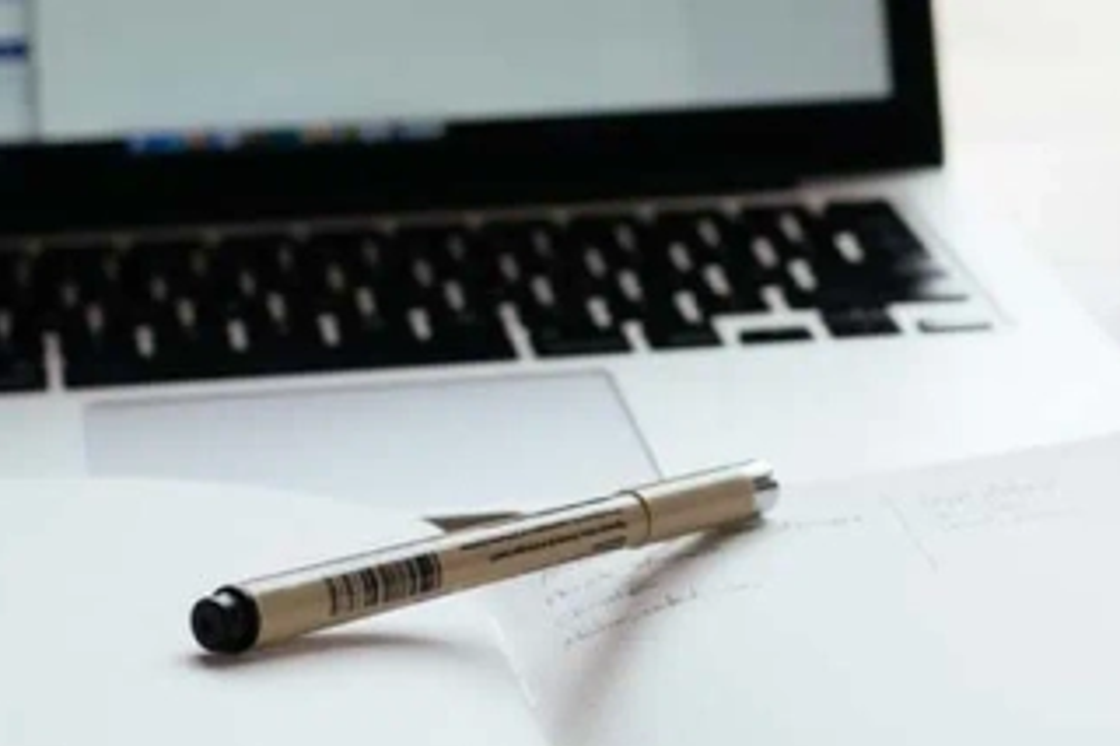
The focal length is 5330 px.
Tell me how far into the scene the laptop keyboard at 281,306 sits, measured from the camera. Approximately 111.8 centimetres.
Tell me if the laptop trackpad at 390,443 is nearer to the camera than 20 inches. no
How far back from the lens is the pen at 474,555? Looks like 89.7 centimetres.
